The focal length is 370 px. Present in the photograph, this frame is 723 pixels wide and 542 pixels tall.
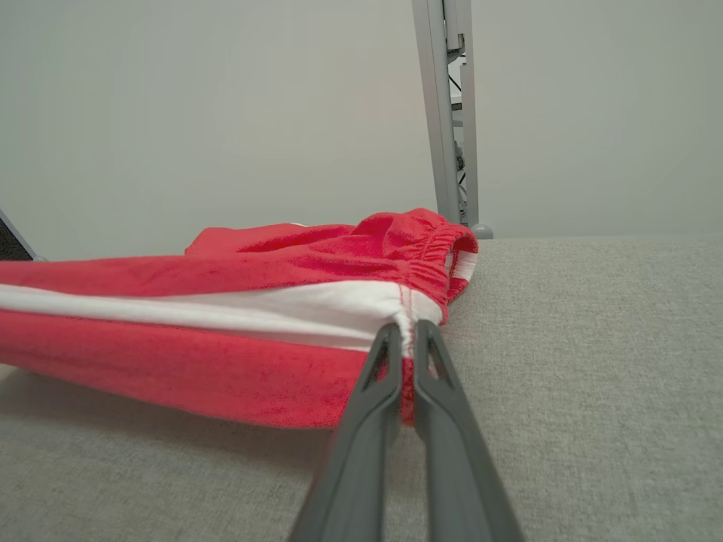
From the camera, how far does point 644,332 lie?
0.596 feet

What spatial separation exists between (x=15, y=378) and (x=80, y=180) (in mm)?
654

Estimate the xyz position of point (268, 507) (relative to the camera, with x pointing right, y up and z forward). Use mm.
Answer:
(-37, -95, 146)

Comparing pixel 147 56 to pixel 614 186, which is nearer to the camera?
pixel 614 186

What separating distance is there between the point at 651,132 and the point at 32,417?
26.46 inches

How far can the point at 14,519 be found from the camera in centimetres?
16.8

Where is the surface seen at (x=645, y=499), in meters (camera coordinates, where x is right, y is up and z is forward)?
(0.101, -0.082, 0.115)

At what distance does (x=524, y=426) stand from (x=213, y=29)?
2.110ft

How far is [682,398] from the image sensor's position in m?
0.14

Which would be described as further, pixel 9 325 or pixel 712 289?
pixel 712 289

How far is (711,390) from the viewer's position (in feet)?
0.47

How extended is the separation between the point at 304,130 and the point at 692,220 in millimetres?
592

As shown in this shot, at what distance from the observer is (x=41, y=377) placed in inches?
10.14

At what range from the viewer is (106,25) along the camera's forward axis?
0.61 meters

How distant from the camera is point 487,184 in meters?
0.57

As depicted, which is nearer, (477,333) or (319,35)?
(477,333)

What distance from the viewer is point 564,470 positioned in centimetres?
13.0
